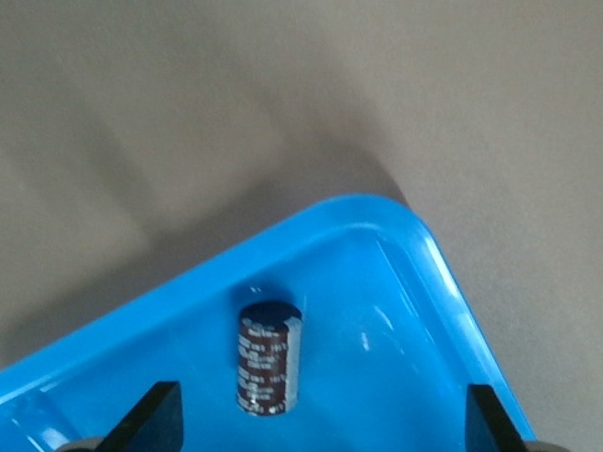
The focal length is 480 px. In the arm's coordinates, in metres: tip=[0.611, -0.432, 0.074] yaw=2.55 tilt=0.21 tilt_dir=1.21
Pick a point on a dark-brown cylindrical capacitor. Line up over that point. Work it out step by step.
Dark-brown cylindrical capacitor: at (270, 324)
Where the gripper would land: (325, 311)
Gap right in the image ≈ -0.023 m
Gap up in the image ≈ 0.006 m, ignoring height (the point only appears below the landing spot because of the viewpoint)
Image right, in the arm's axes = (cos(yaw), sin(yaw)) = (cos(2.55), sin(2.55)) = (-0.830, 0.558)
Image up, in the arm's axes = (-sin(yaw), cos(yaw)) = (-0.558, -0.830)
Move = gap right × image right + gap up × image up = -0.023 × (-0.830, 0.558) + 0.006 × (-0.558, -0.830) = (0.016, -0.018) m
New position = tip + move = (0.611, -0.432) + (0.016, -0.018) = (0.627, -0.450) m
Distance to move = √(0.016² + (-0.018)²) = 0.024 m
Lined up to begin with (within 0.02 m)? 0.024 ≥ 0.02, so no
